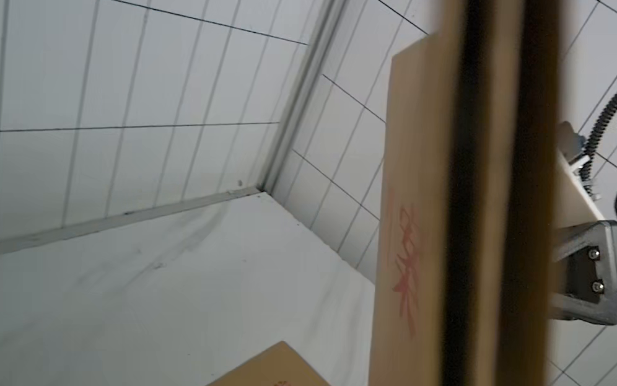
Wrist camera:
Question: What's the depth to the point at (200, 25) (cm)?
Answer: 65.5

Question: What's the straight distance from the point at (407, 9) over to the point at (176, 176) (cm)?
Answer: 47.3

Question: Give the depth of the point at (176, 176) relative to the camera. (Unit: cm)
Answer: 78.6

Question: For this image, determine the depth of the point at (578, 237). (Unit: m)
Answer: 0.250

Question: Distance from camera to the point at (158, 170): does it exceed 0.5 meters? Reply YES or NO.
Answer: YES

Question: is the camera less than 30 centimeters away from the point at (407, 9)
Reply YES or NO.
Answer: NO

